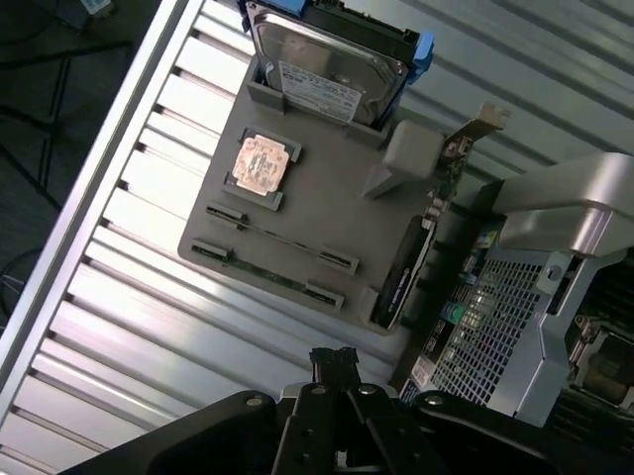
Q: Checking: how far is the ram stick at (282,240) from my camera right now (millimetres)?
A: 337
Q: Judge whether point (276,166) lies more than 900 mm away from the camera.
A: Nope
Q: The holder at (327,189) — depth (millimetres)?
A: 362
